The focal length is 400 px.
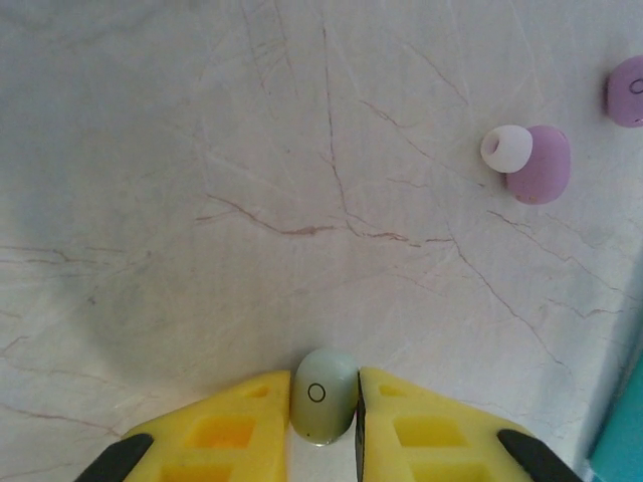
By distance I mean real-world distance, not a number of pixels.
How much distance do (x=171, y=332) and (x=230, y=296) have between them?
0.044ft

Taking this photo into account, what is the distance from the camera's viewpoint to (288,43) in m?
0.076

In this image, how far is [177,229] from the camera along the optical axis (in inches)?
2.94

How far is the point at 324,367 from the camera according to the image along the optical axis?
0.087 meters

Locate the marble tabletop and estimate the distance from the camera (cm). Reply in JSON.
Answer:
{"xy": [252, 151], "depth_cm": 7.8}

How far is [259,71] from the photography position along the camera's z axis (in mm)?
75

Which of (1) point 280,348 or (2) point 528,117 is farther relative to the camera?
(2) point 528,117

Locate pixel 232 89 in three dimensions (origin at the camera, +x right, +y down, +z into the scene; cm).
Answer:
(-1.6, -2.8, 7.3)

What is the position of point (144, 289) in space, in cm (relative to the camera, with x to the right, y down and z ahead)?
(-3.3, 0.9, 7.4)

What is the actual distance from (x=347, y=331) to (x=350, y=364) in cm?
1.1

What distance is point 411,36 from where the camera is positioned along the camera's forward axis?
0.291 ft

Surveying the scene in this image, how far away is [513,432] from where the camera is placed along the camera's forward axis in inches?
2.46

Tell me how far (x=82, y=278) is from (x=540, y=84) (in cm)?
12.5

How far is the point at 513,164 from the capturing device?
102 mm

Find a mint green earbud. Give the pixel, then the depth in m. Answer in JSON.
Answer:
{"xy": [322, 393], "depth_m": 0.084}

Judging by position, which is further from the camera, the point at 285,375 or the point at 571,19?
the point at 571,19

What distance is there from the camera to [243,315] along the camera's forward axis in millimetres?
85

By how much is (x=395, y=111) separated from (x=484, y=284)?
6.3 centimetres

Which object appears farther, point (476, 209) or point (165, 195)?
point (476, 209)
